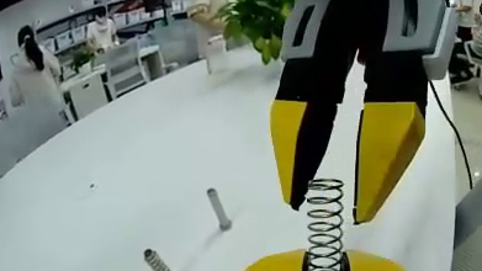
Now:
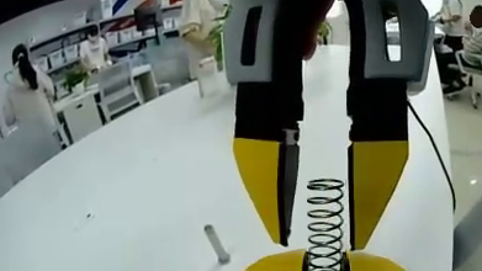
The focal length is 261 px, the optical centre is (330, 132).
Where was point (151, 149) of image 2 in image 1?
[157, 123]
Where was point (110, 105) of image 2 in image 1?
[116, 84]
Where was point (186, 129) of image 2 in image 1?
[193, 104]
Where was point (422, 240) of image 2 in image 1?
[424, 214]
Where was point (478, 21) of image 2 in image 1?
out of view
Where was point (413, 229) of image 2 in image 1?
[415, 203]
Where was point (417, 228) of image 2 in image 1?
[419, 202]
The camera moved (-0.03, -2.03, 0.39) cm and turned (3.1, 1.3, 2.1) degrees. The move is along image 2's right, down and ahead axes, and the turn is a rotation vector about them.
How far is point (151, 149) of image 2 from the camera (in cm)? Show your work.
Match in image 1: (157, 123)
Lens distortion: too large to triangulate
Estimated depth ≈ 56.0 cm
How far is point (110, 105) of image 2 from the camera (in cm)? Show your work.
Match in image 1: (116, 84)
Lens distortion: too large to triangulate
Estimated depth ≈ 206.4 cm
